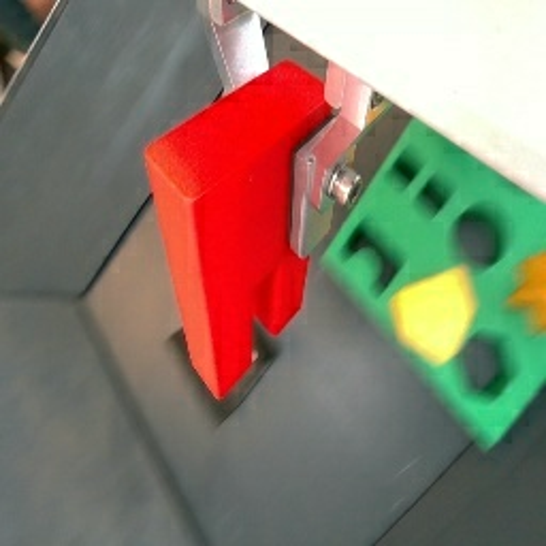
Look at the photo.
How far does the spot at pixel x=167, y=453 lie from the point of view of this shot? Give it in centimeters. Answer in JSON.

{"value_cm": 50.7}

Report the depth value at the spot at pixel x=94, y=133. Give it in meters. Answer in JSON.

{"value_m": 0.499}

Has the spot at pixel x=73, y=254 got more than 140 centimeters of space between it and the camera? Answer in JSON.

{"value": false}

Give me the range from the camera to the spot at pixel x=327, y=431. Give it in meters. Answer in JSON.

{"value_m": 0.435}

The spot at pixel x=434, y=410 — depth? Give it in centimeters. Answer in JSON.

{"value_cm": 39.7}

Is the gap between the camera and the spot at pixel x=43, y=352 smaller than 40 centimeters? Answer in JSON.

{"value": false}

